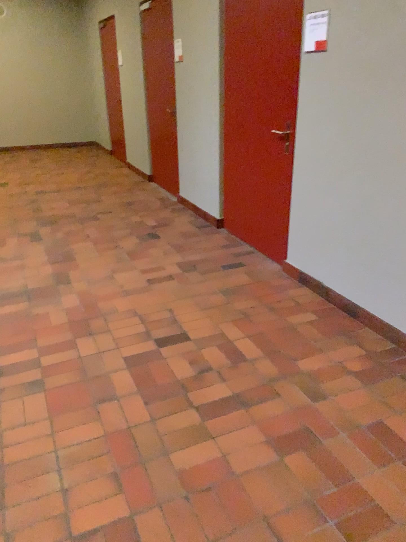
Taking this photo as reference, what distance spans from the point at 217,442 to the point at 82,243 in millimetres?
2628

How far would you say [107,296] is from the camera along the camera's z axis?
3.06m

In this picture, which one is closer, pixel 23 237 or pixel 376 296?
pixel 376 296

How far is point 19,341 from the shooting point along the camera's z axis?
101 inches

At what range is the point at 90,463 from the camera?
174 cm

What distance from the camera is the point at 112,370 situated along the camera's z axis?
229 cm

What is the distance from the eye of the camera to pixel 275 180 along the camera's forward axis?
11.1 ft

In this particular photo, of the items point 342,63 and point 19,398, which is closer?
point 19,398

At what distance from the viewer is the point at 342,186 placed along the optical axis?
8.73 feet

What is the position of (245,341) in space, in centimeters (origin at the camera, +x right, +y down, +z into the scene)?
(24, 43, 254)

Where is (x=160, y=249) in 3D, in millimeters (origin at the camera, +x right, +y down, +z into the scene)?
(-355, -130, 3852)

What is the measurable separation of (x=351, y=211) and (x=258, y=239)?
1.22m

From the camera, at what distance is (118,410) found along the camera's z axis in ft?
6.61

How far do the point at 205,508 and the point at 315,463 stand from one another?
0.46 metres

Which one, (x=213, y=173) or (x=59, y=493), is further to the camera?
(x=213, y=173)

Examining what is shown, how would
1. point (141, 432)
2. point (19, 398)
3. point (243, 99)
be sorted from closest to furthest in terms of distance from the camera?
point (141, 432)
point (19, 398)
point (243, 99)

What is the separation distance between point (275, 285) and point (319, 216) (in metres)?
0.58

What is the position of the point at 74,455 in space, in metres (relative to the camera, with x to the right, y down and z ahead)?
(-0.51, 0.75, 1.78)

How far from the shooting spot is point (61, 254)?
149 inches

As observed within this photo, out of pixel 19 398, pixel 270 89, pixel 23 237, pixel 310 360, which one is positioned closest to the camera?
pixel 19 398

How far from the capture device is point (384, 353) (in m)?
2.40

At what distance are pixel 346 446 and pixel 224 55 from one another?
319 centimetres

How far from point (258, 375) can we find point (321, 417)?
0.39 metres
